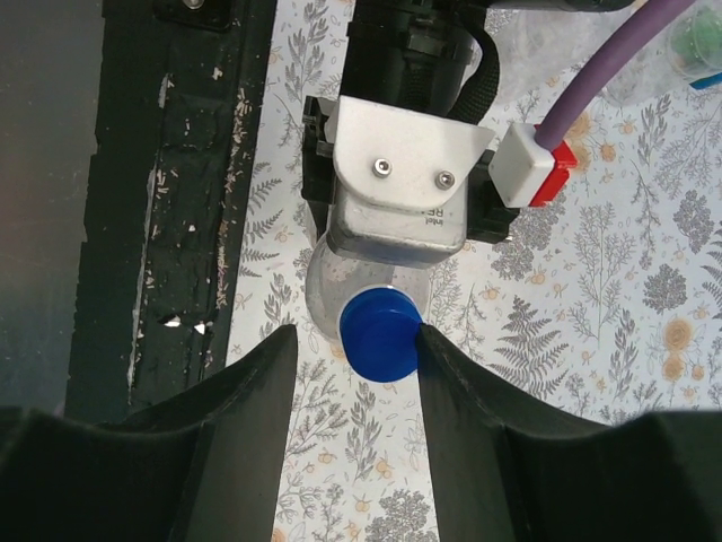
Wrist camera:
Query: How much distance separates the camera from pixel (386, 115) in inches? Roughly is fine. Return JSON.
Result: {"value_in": 5}
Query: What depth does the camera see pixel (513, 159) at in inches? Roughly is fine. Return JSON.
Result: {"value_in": 5}
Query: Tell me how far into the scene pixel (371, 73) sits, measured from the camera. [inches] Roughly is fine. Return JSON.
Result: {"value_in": 8}
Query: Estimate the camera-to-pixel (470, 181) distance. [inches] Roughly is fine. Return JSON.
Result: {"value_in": 6}
